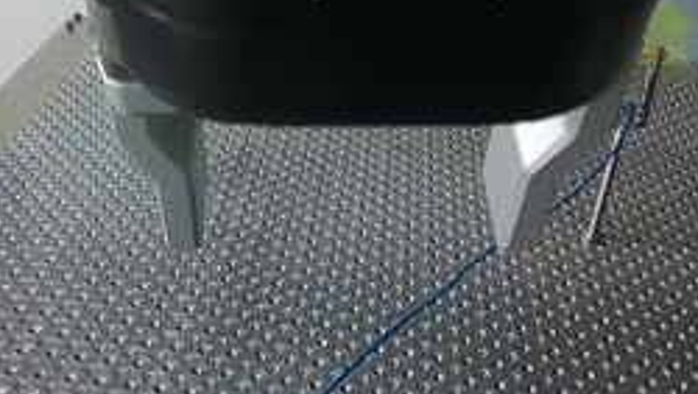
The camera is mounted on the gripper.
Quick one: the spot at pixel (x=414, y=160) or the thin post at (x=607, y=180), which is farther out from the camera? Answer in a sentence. The spot at pixel (x=414, y=160) sits farther back.
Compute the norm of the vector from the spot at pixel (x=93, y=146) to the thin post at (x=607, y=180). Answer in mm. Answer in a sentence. It's about 461 mm.
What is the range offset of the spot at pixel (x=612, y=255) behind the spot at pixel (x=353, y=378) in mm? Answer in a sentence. The gap is 140 mm.
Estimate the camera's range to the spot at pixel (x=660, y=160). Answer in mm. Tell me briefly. Roughly 845 mm.
